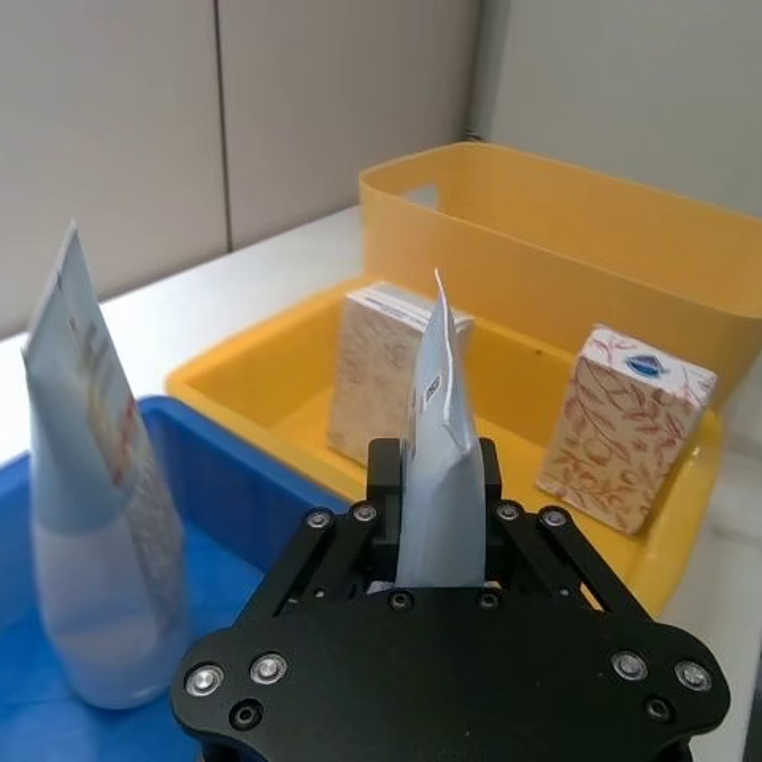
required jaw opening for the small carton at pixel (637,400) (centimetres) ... 6
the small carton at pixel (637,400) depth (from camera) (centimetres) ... 30
